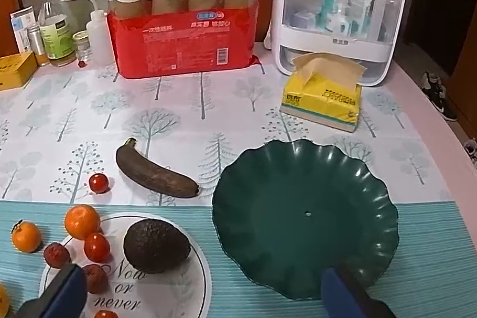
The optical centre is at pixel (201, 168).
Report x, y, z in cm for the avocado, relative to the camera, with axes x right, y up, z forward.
(-4.6, -6.8, 31.1)
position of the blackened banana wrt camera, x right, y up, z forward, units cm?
(-9.2, 1.6, 41.6)
